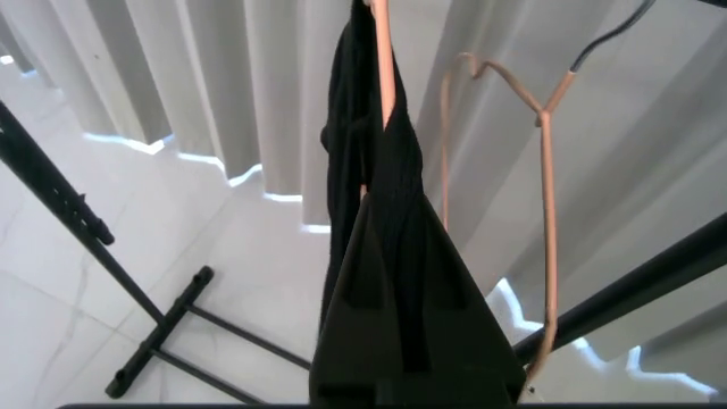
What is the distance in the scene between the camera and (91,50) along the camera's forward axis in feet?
3.468

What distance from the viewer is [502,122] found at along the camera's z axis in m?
0.770

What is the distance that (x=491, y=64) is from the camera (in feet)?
2.260

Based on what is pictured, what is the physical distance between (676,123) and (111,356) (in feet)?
4.527

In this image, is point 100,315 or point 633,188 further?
point 100,315

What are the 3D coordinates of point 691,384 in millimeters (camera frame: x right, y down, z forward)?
(1028, 559, 1125)

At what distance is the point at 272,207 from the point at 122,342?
583 mm

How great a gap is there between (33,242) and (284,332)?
0.827 m

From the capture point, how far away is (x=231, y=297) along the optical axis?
110.3 cm

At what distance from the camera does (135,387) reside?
93.5cm

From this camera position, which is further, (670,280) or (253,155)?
(253,155)

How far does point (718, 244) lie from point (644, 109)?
22.91 inches

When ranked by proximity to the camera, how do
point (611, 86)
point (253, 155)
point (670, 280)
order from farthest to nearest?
point (253, 155) → point (611, 86) → point (670, 280)

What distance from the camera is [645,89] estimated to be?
0.609m

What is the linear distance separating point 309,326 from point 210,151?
72.6 centimetres

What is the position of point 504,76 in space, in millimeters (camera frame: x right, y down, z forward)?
(275, -245, 695)

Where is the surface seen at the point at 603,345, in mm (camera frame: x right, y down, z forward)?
(769, 446, 1146)

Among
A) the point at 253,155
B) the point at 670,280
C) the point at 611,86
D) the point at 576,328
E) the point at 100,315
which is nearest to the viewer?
the point at 670,280

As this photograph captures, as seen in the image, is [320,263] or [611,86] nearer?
[611,86]

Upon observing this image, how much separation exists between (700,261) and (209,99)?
1.130m

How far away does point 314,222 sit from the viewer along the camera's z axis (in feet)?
4.131

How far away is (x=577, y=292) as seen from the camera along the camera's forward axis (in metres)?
1.077

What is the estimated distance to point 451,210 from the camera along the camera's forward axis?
1.038 metres
